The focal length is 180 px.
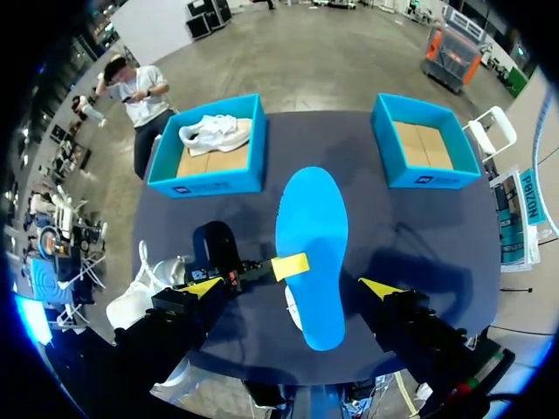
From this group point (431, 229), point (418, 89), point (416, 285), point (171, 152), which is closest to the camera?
point (416, 285)

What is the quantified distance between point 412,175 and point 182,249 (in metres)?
0.77

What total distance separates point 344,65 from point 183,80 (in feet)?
8.18

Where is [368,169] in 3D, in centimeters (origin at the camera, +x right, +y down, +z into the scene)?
(25.1, -14.7, 55.5)

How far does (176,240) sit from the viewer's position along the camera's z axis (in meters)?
0.55

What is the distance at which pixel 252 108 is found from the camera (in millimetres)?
547

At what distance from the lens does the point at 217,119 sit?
525 millimetres

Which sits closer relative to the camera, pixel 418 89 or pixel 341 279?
pixel 341 279

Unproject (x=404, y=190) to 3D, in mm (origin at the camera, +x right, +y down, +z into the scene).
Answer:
(377, -80, 527)

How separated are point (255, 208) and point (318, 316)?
1.313ft

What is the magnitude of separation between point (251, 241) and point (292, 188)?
0.34 m

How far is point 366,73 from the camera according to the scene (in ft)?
5.63

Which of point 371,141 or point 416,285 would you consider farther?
point 371,141

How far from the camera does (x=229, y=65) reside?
1.97m

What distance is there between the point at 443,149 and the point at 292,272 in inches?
31.85

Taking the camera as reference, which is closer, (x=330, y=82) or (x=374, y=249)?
(x=374, y=249)

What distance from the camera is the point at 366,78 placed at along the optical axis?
5.542 ft

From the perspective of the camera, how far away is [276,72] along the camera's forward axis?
180.1 cm

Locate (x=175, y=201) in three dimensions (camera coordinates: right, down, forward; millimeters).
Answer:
(-437, -51, 590)

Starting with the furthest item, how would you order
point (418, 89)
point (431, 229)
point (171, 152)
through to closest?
point (418, 89)
point (171, 152)
point (431, 229)

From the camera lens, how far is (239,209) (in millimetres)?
559

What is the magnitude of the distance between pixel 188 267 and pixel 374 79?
257.9 centimetres

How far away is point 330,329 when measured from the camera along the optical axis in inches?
8.53
